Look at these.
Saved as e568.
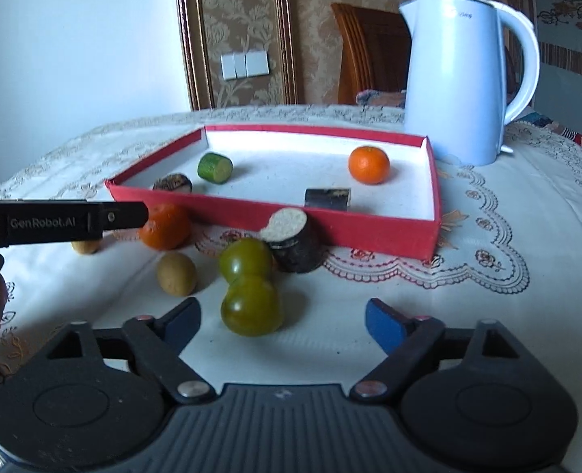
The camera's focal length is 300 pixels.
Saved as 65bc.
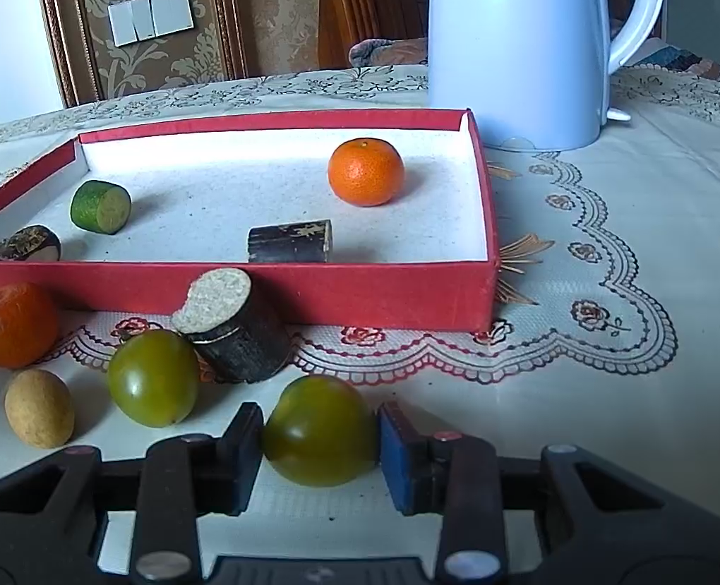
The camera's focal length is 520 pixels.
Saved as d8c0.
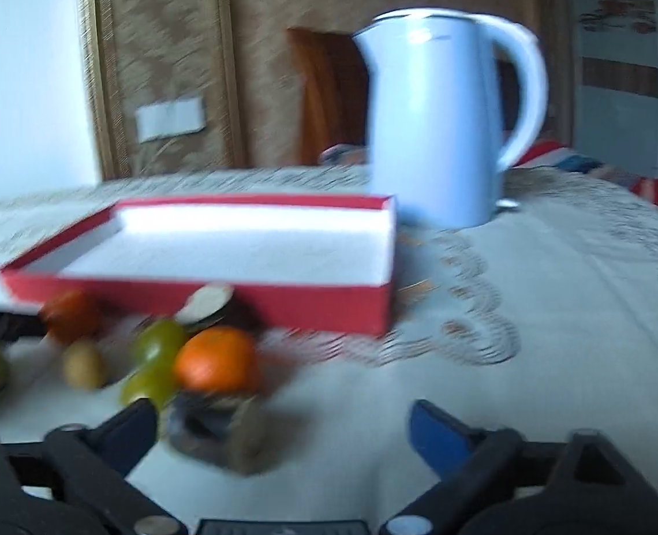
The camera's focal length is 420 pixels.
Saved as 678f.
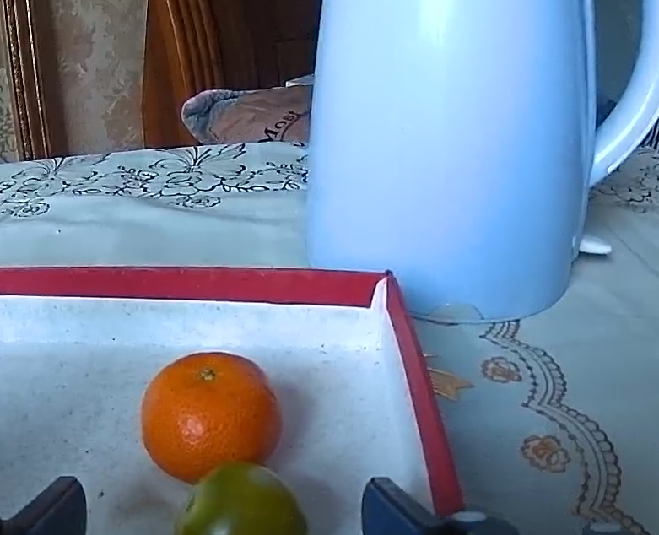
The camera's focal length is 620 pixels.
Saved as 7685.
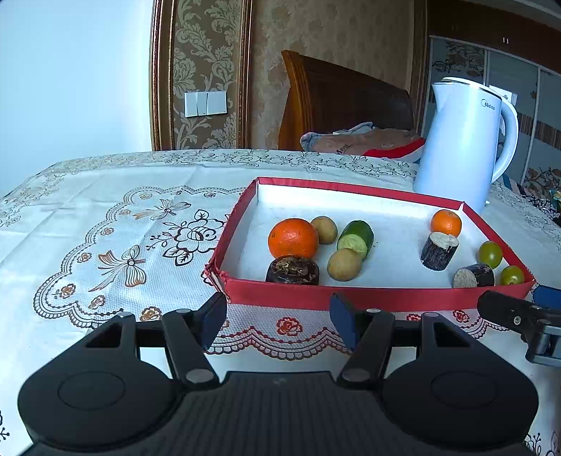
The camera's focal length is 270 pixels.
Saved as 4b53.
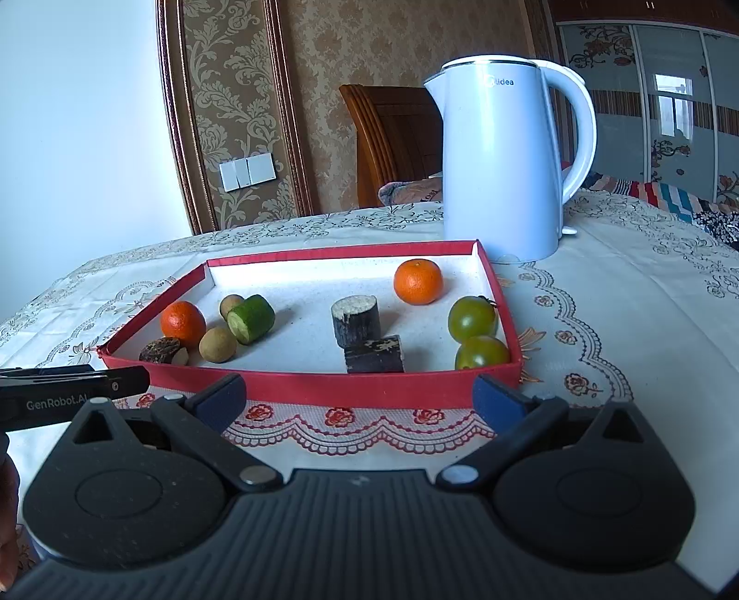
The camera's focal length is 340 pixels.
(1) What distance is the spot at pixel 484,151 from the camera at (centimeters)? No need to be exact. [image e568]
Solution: Approx. 34 cm
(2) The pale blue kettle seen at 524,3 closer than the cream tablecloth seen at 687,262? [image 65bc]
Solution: No
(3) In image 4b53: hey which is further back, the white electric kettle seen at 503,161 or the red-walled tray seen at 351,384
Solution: The white electric kettle
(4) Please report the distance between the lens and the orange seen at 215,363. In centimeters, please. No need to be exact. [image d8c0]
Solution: Approx. 19 cm
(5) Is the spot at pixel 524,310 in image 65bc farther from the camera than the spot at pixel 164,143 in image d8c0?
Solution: No
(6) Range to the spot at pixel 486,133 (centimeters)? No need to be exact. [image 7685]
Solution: Approx. 32 cm
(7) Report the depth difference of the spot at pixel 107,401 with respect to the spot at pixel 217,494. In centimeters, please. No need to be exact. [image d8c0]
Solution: Approx. 5 cm
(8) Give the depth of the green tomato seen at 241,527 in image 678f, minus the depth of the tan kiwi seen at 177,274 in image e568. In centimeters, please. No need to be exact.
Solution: -5 cm
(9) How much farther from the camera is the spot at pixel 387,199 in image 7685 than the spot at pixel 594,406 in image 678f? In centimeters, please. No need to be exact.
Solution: 11 cm
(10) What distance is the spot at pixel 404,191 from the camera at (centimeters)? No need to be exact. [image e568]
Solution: Approx. 28 cm
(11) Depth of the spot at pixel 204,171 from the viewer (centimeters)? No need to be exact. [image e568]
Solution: Approx. 32 cm
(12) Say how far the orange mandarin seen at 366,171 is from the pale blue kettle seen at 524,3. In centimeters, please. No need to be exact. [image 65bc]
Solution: Approx. 19 cm
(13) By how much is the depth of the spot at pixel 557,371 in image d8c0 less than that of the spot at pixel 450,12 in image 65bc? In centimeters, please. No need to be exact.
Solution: 14 cm
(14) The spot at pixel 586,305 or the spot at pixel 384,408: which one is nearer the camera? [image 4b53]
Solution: The spot at pixel 384,408
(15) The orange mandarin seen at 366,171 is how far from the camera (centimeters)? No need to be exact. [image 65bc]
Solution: Approx. 28 cm
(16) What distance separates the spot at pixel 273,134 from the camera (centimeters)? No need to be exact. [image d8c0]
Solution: Approx. 132 cm
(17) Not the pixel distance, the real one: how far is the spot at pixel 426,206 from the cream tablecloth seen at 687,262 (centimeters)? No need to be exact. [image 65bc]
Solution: Approx. 15 cm
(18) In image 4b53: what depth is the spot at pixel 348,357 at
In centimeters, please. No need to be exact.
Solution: Approx. 19 cm
